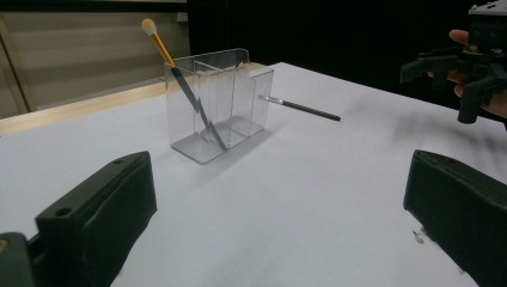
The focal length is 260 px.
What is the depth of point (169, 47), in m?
1.732
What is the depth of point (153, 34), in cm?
24.4
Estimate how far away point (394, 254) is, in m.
0.212
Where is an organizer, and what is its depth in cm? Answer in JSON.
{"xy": [217, 84], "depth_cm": 24.9}
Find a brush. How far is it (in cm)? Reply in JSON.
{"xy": [148, 26], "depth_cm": 24.0}
